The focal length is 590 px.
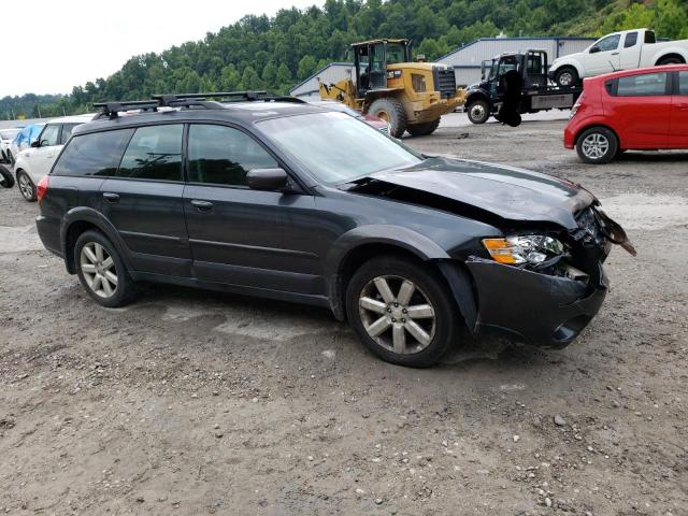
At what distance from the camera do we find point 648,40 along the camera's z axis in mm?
20891

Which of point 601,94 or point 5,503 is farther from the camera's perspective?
point 601,94

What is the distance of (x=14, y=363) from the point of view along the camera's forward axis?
4340 millimetres

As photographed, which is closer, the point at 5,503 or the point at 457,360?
the point at 5,503

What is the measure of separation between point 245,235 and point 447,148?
40.7ft

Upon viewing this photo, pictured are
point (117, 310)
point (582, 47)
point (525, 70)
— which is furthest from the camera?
point (582, 47)

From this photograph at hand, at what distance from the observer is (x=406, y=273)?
3523 millimetres

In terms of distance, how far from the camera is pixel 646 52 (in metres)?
20.6

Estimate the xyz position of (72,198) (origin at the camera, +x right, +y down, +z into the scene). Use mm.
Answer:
(-2392, -526, 5184)

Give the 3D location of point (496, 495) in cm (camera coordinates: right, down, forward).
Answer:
(67, 104, 258)

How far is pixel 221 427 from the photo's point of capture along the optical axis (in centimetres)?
327

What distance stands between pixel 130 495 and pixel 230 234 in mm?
1964

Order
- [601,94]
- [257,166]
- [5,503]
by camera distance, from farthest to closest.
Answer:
[601,94], [257,166], [5,503]

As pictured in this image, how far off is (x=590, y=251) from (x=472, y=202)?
75 cm

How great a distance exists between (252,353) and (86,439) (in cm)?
122

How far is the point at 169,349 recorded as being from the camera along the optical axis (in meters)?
4.32

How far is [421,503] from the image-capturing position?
2.56 metres

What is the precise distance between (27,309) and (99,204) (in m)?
1.41

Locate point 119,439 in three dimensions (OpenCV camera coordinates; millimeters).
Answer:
(-1232, 995, 3232)

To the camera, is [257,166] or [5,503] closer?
[5,503]

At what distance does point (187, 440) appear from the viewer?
3166 millimetres

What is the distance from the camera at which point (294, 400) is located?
11.4 ft

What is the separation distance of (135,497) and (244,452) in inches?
21.6
